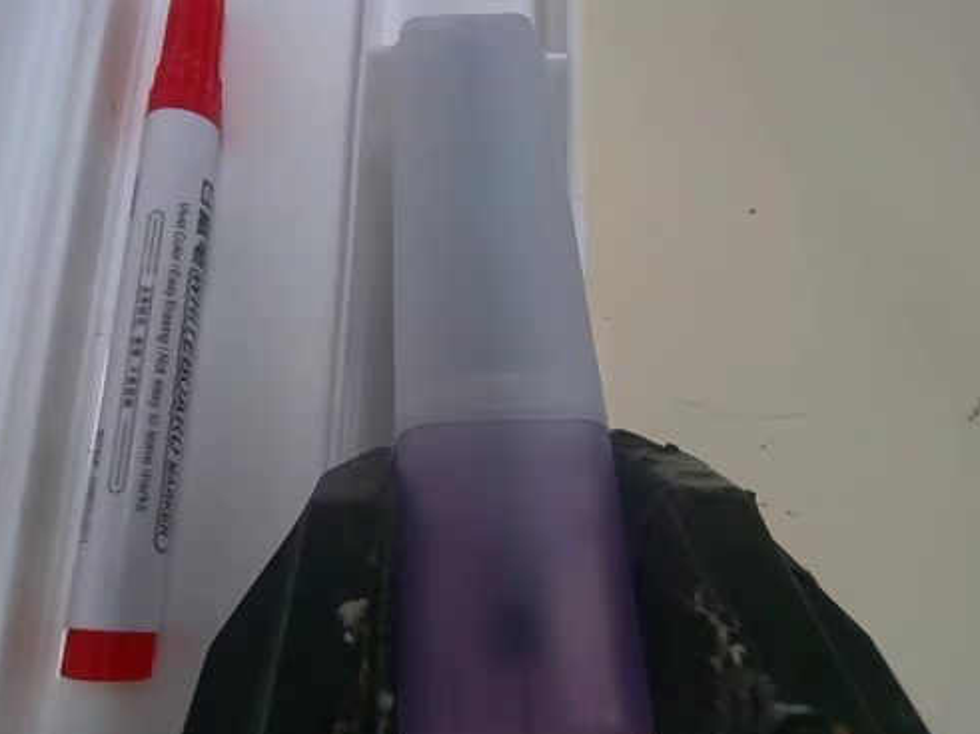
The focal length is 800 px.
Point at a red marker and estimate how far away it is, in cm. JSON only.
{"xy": [140, 445], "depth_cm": 12.6}
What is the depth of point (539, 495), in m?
0.085
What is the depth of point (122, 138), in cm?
14.8
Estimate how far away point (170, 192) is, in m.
0.135
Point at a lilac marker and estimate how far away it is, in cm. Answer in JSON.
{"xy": [521, 651], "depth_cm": 7.8}
